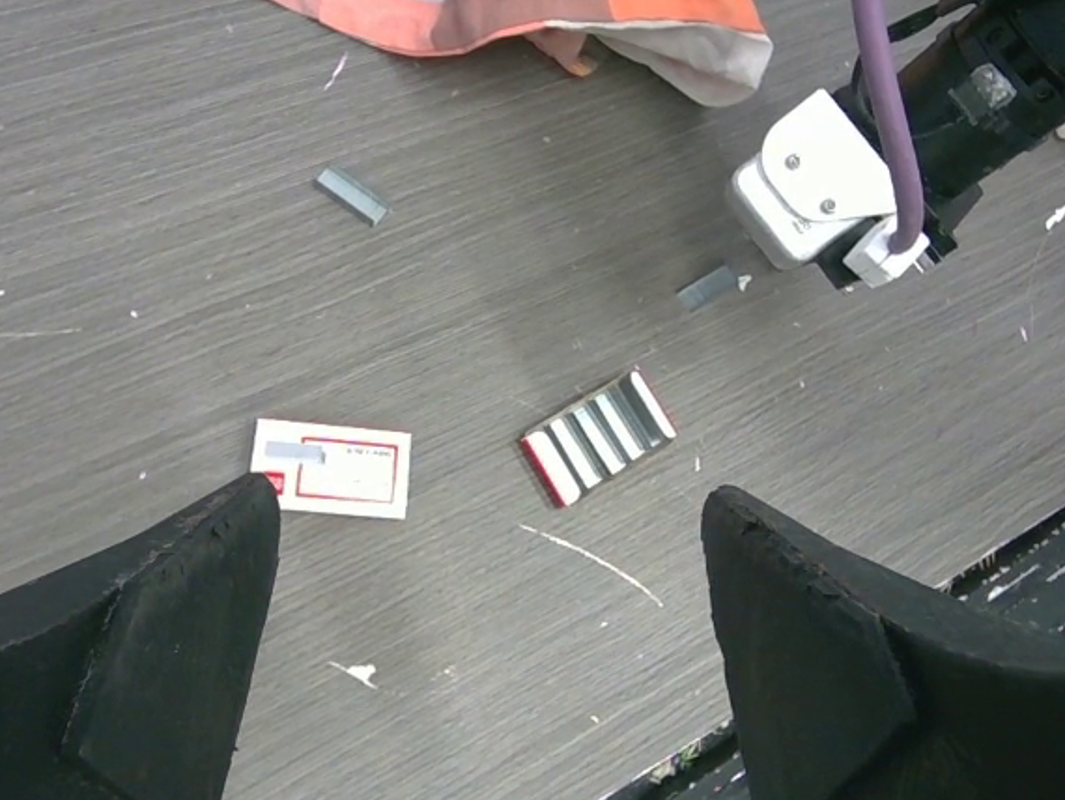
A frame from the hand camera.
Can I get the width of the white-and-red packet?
3.8 cm.
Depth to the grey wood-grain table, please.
36.9 cm.
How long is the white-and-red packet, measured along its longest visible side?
6.8 cm.
